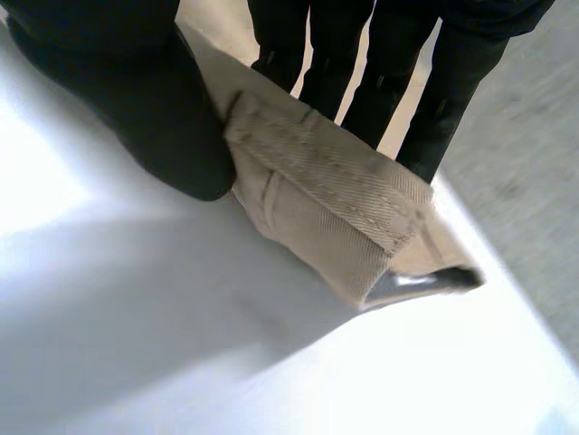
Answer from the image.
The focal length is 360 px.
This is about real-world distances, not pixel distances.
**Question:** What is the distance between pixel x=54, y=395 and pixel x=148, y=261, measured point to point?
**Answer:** ~6.4 cm

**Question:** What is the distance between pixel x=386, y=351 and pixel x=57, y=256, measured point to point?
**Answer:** ~20.8 cm

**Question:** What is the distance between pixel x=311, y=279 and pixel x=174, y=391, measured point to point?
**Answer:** ~11.7 cm

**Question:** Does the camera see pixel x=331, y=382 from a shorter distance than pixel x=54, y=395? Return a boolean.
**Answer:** False

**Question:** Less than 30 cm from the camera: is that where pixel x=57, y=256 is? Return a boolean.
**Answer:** True

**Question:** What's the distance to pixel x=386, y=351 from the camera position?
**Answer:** The camera is 24.7 cm from pixel x=386, y=351.

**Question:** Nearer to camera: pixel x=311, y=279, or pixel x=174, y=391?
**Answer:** Should be pixel x=174, y=391.

